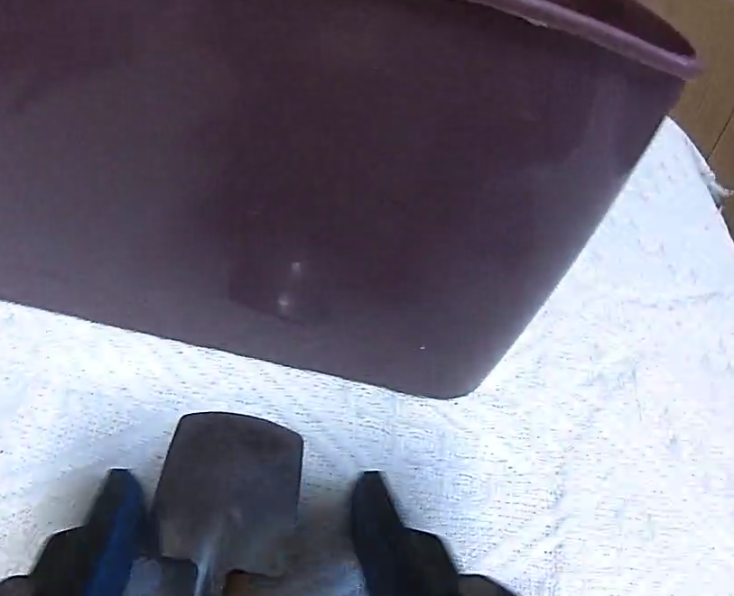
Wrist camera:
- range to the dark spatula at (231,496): 10.7 centimetres
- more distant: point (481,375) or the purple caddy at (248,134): point (481,375)
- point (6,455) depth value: 10.5 centimetres
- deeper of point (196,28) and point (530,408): point (530,408)
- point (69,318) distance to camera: 13.3 centimetres
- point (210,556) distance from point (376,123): 8.5 centimetres
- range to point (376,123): 8.4 centimetres
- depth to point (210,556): 9.8 centimetres
